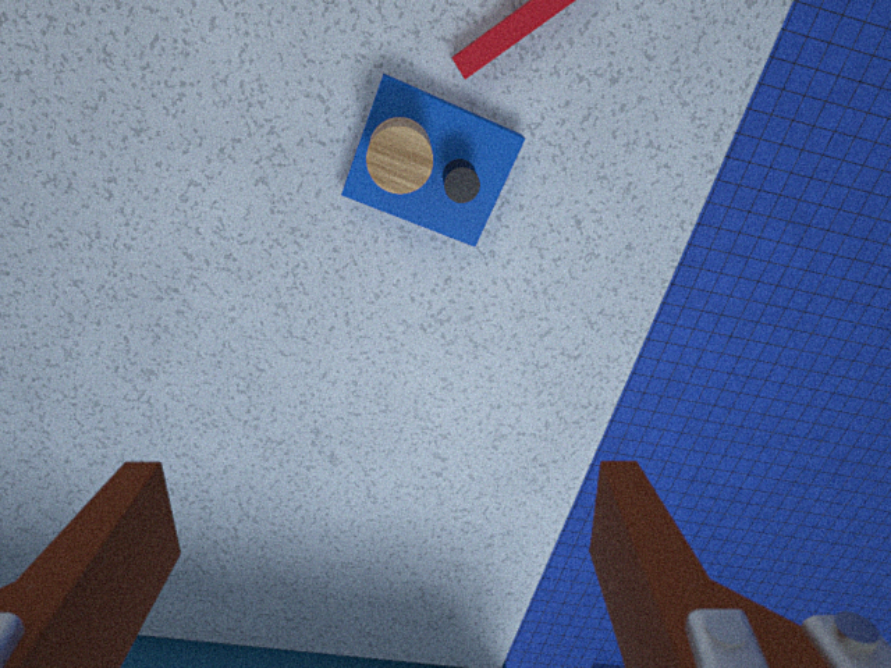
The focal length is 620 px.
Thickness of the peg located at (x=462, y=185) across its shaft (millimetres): 22 millimeters
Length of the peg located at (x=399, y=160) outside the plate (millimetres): 31 millimeters
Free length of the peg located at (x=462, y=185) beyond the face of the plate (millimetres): 24 millimeters
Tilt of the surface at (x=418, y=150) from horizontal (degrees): 0°
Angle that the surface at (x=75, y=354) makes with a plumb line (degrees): 90°
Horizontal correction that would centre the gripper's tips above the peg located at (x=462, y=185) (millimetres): 40 millimeters
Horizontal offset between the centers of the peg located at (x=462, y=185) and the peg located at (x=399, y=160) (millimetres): 40 millimeters
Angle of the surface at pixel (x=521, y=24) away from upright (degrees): 90°
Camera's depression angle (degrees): 62°
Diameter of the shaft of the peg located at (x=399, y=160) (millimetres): 38 millimeters
